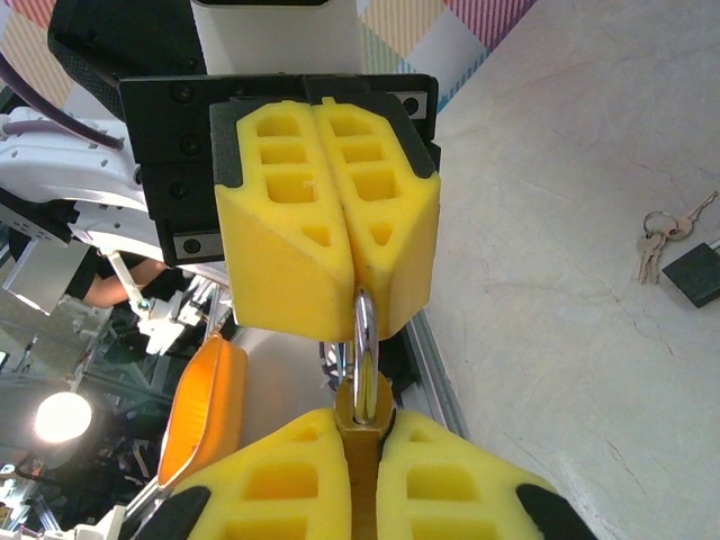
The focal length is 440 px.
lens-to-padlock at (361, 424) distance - 82 mm
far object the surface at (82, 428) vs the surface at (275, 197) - the surface at (82, 428)
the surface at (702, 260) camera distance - 263 mm
